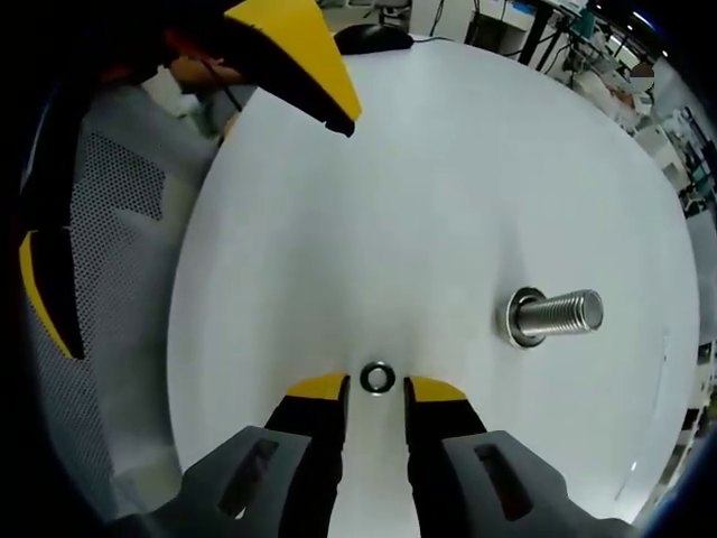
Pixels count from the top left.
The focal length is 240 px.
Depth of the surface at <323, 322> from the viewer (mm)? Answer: 131mm
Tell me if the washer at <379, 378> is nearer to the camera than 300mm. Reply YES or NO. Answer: YES
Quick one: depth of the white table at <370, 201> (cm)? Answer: 14.8cm
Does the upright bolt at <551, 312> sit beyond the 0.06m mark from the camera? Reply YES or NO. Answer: YES
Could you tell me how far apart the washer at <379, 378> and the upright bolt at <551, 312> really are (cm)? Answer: 9.6cm
